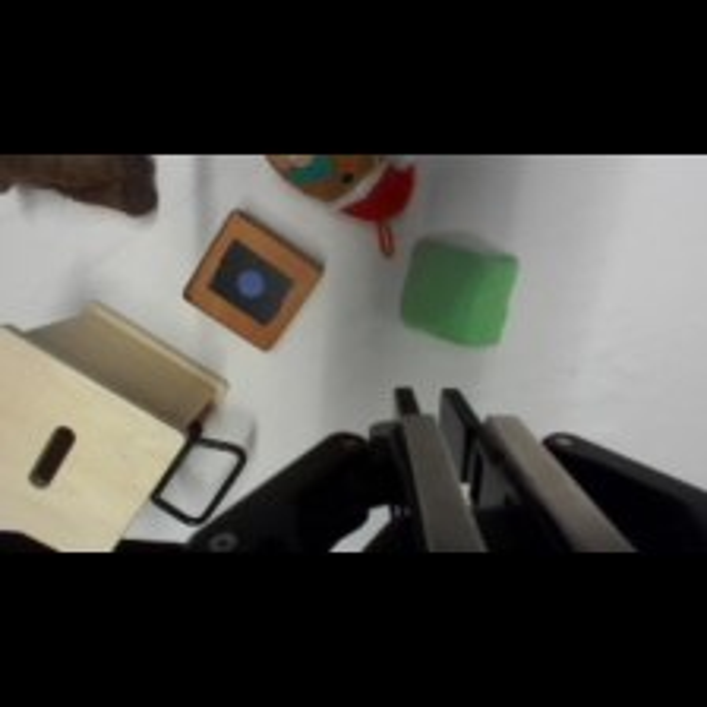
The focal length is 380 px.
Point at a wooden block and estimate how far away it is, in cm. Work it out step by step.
Location: (247, 282)
Opposite edges: (209, 254), (296, 312)
Size in the image = sqrt((296 - 209)^2 + (312 - 254)^2) = 105 px
Physical size: about 8.6 cm
Distance = focal length * physical size / size in the image = 380 * 8.6 / 105 = 31.1 cm
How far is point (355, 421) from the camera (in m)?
0.405
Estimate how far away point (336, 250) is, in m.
0.354
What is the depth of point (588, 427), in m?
0.409
